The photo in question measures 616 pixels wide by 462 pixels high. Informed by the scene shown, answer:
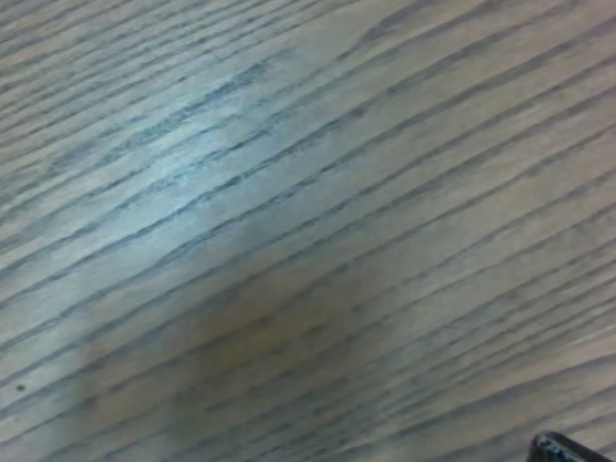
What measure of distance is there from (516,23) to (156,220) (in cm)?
12.5

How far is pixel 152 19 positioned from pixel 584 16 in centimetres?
13.2

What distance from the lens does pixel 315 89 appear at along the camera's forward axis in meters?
0.191

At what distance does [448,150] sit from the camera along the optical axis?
195mm

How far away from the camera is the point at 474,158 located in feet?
0.641

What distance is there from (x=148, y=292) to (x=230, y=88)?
0.068 metres

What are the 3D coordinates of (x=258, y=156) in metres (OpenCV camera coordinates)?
(-0.016, -0.023, 0.189)

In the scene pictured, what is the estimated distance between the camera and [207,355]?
0.186 m

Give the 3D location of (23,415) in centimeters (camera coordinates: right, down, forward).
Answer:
(-8.8, 5.7, 17.9)

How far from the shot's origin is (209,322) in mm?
186

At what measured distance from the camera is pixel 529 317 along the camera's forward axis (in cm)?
19.6

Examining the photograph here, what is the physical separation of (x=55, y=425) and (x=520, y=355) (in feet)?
0.471

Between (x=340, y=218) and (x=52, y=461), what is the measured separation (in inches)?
4.58

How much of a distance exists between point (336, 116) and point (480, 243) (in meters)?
0.058

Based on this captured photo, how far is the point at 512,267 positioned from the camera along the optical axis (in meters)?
0.196

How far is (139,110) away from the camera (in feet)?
0.609

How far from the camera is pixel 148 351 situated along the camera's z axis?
0.184m

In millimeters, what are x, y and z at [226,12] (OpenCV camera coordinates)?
(-26, -68, 189)
